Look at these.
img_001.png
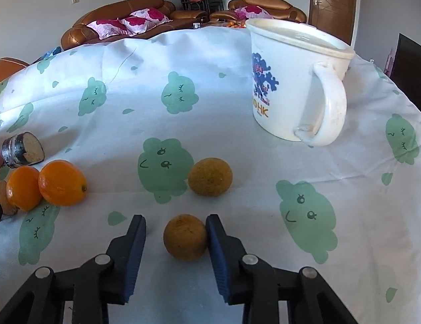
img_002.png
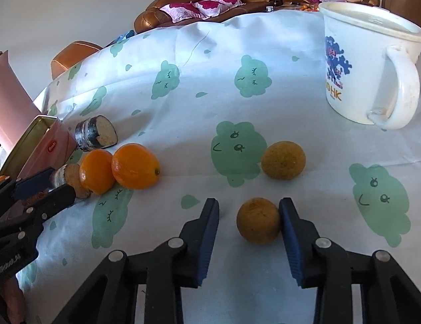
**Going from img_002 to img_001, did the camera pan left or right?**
Right.

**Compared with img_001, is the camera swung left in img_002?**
Yes.

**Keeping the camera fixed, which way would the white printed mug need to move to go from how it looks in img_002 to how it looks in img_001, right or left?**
Left.

